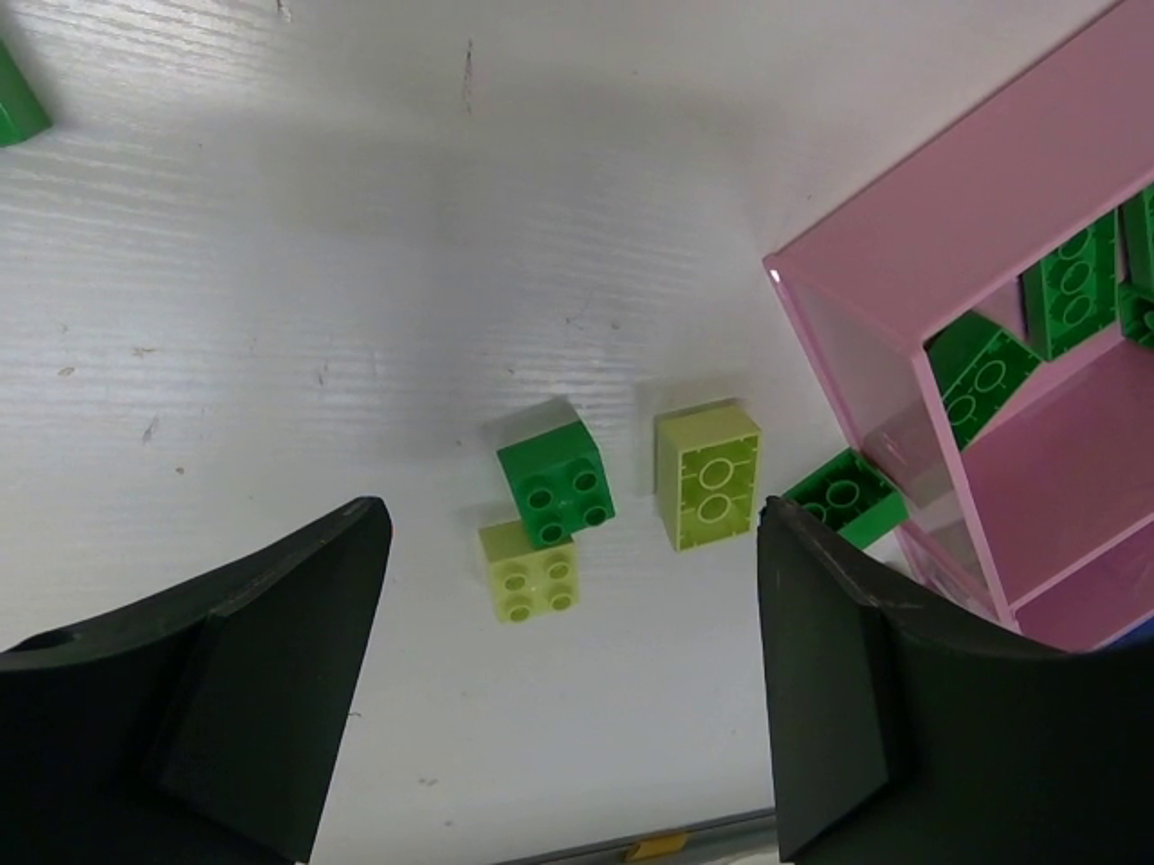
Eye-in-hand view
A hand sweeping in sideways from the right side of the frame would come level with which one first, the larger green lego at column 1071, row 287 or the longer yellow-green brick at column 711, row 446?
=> the larger green lego
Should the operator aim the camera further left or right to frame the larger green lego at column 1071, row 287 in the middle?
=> right
